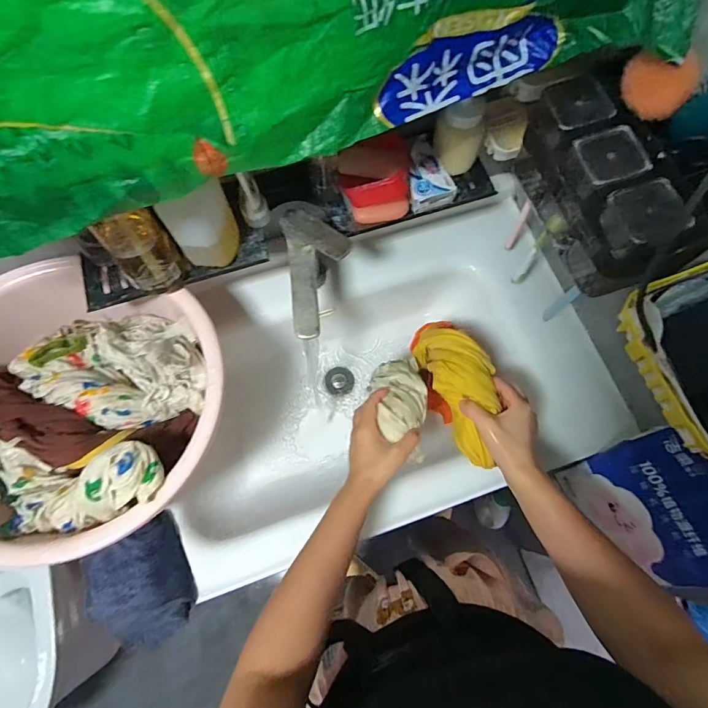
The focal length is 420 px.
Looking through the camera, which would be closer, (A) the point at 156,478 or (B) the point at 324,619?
(B) the point at 324,619

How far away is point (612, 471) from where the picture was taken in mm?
597

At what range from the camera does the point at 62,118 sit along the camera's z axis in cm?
28.5

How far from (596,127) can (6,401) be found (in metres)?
0.73

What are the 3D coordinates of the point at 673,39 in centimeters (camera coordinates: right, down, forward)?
(26.5, -26.1, 34.9)

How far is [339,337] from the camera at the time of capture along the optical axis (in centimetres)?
82.6

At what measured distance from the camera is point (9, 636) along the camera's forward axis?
104.0cm

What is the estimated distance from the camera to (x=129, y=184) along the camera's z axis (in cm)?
34.1

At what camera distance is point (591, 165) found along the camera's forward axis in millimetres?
415

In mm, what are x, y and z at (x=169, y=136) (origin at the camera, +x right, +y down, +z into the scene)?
(-138, -162, 314)

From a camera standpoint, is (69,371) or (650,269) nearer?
(650,269)

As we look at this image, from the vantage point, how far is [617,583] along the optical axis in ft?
1.34

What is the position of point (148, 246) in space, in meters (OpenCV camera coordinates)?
(-0.255, -0.134, 0.523)

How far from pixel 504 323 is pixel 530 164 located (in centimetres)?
28.9

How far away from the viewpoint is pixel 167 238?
518 mm

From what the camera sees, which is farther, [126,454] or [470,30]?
[126,454]

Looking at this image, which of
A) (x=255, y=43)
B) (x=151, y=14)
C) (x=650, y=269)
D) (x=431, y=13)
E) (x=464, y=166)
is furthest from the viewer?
(x=464, y=166)

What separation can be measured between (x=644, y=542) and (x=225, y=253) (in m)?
0.68

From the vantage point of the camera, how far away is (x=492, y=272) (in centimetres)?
72.8

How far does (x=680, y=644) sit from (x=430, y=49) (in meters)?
0.54

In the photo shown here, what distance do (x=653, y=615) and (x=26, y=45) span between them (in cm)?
63.5

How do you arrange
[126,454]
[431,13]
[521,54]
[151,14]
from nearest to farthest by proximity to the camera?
1. [151,14]
2. [431,13]
3. [521,54]
4. [126,454]

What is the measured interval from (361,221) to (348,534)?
406mm
